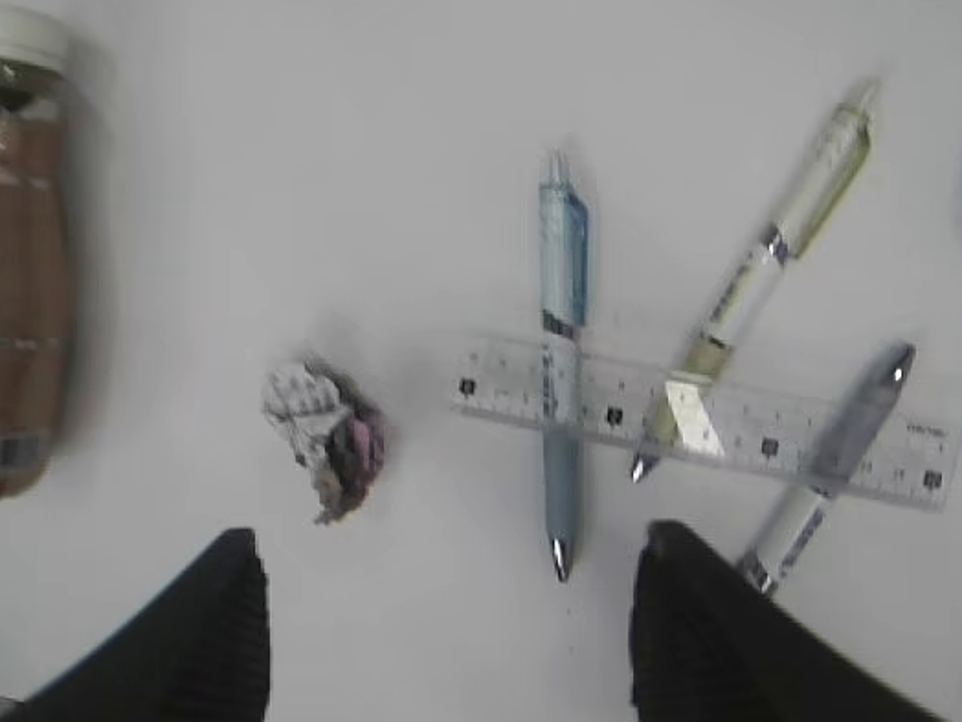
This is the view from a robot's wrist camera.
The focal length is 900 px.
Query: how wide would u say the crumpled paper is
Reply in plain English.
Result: Around 34 millimetres, I'd say.
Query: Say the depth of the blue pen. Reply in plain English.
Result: It's about 302 millimetres away.
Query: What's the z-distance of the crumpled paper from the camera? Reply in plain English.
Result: 301 millimetres or so.
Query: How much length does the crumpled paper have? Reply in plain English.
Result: Somewhere around 53 millimetres.
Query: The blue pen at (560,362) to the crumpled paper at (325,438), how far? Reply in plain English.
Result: They're about 83 millimetres apart.
